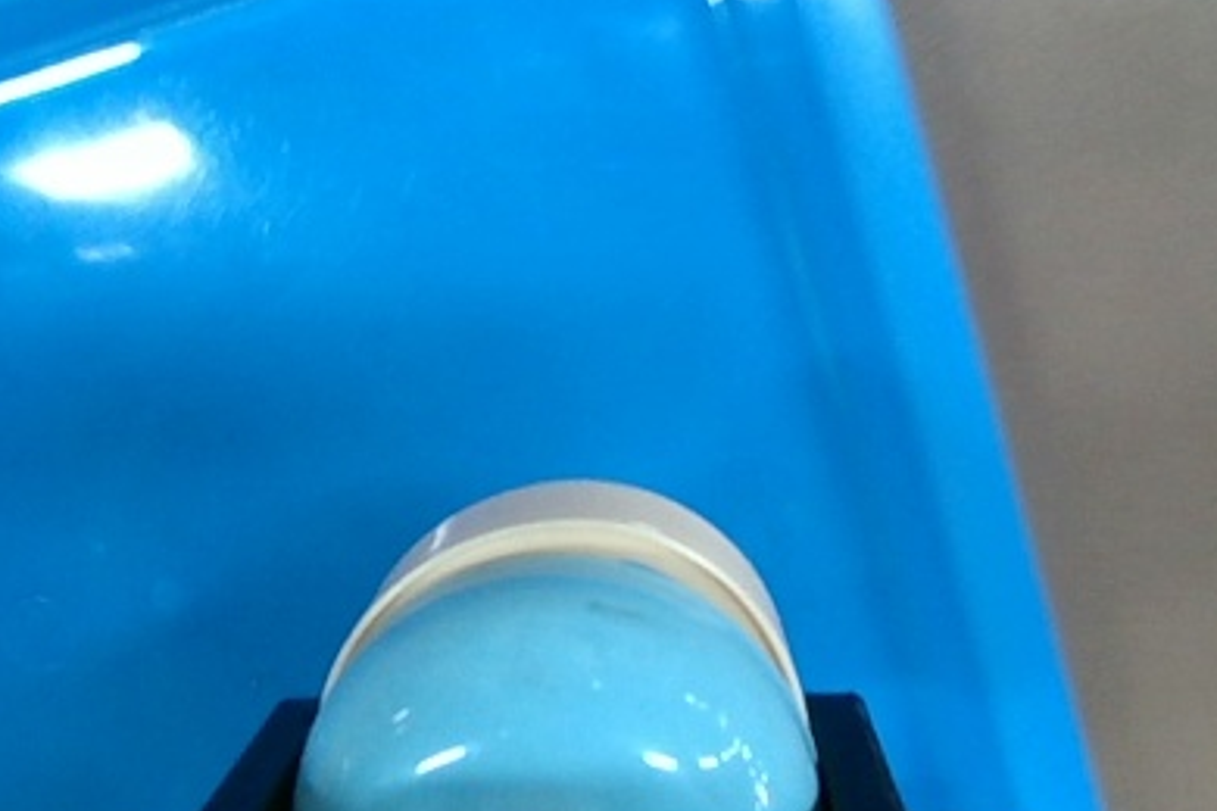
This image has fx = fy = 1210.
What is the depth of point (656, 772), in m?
0.116
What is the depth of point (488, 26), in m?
0.228
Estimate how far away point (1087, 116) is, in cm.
23.2
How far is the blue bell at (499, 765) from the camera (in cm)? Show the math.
True size ≈ 5.3 cm
Edges: (301, 765), (816, 765)
Size in pixels = 816 - 301 = 515 px
Distance = focal length · true size / size in pixels = 1210 · 5.3 / 515 = 12.5 cm
